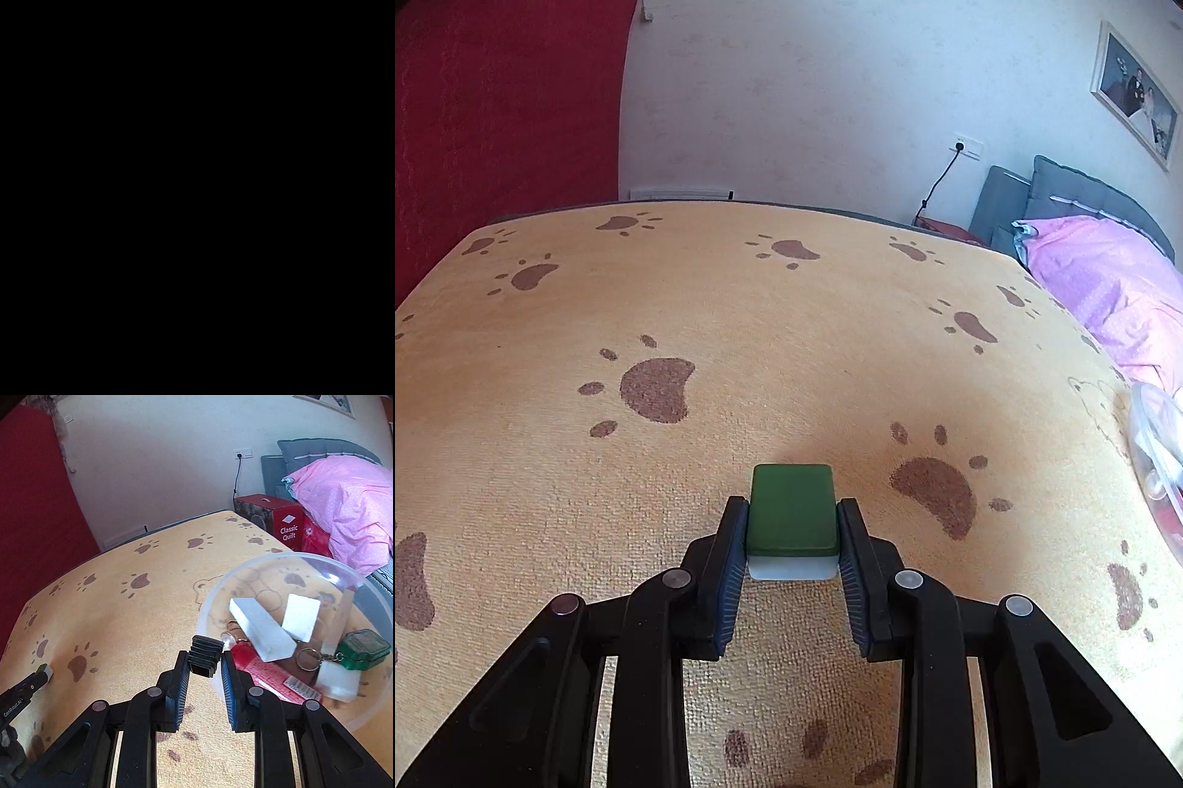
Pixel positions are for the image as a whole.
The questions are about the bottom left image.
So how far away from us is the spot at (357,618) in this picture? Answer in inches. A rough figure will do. Approx. 7 in
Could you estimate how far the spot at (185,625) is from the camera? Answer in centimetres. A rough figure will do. Approx. 22 cm
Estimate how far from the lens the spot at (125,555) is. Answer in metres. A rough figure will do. Approx. 0.43 m
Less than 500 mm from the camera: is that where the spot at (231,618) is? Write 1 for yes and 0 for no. 1
